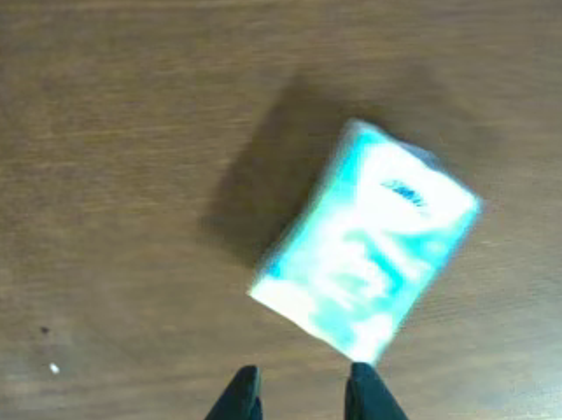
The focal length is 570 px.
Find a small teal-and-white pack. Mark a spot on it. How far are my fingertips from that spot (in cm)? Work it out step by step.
Where the fingertips would meet: pixel (303, 394), depth ≈ 9.5 cm
Small teal-and-white pack: pixel (361, 254), depth ≈ 20.2 cm
Forward = object depth − fingertip depth = 20.2 − 9.5 = 10.7 cm
Right of the fingertips ≈ 1.9 cm
Down from the fingertips ≈ -1.2 cm
Distance = √(forward² + right² + down²) = √(10.7² + 1.9² + (-1.2)²) = 10.9 cm
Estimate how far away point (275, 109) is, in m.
0.227
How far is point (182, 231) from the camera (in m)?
0.231
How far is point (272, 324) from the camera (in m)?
0.235
